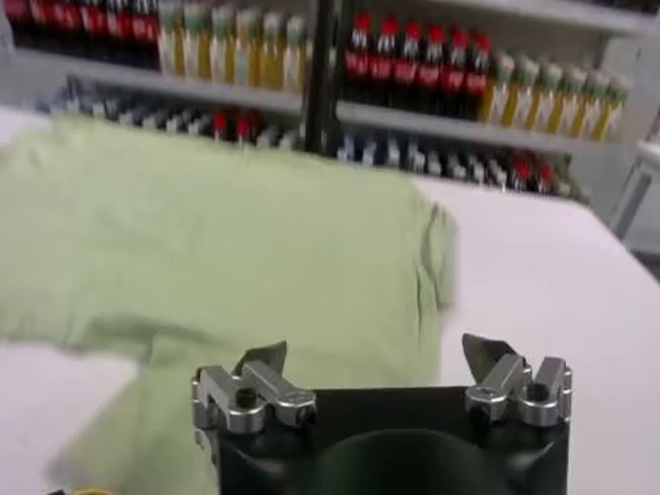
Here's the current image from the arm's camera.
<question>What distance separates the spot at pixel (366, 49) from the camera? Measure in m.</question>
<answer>1.232 m.</answer>
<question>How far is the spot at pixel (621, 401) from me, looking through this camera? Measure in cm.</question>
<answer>35.4 cm.</answer>
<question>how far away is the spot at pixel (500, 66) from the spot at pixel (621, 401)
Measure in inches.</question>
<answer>44.2 in.</answer>
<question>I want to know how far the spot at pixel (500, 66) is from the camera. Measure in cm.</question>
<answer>124.0 cm.</answer>
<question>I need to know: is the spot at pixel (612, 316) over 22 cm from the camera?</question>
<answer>Yes.</answer>
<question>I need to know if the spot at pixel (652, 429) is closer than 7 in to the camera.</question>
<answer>No.</answer>
